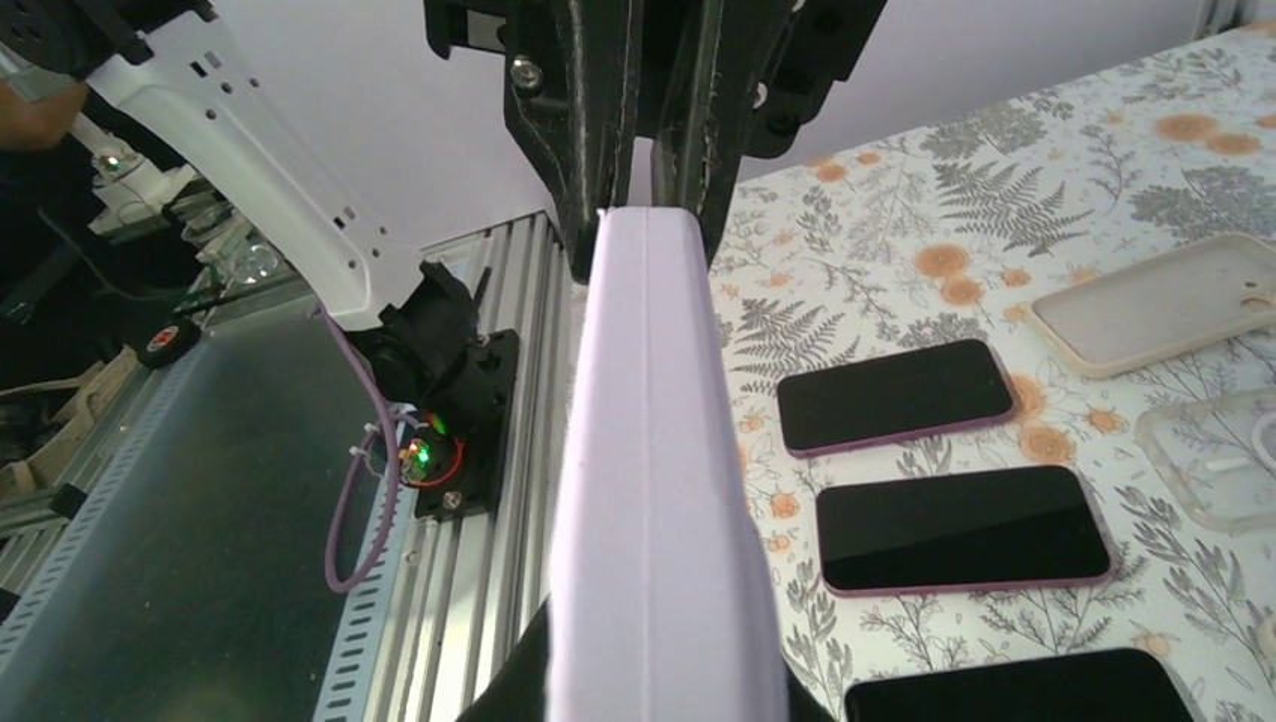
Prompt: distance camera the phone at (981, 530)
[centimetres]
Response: Looks like 36.3 cm.

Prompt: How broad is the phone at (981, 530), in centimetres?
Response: 6.9 cm, roughly.

